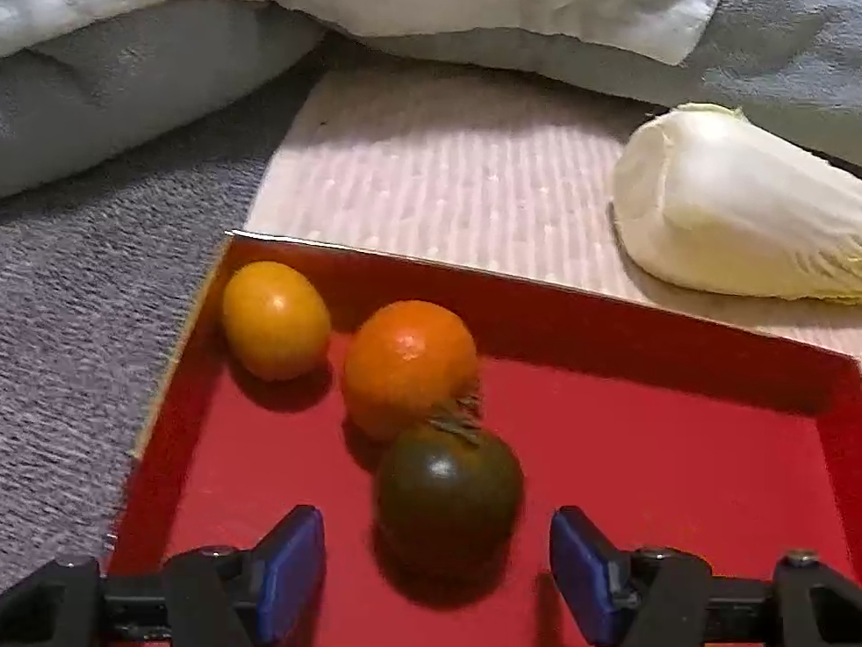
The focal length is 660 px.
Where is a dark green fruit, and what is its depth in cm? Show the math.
Location: (446, 480)
Edge pixels: (401, 562), (489, 433)
Size in pixels = √((489 - 401)² + (562 - 433)²) = 156 px
True size ≈ 3.9 cm
Distance from the camera = focal length · true size / size in pixels = 660 · 3.9 / 156 = 16.5 cm
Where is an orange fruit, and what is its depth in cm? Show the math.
Location: (412, 357)
Edge pixels: (344, 399), (465, 325)
Size in pixels = √((465 - 344)² + (399 - 325)²) = 142 px
True size ≈ 3.9 cm
Distance from the camera = focal length · true size / size in pixels = 660 · 3.9 / 142 = 18.1 cm
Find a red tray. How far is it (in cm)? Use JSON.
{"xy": [724, 444], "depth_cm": 22.4}
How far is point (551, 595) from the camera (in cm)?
17.7
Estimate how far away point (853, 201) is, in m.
0.257
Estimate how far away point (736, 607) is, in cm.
9.3
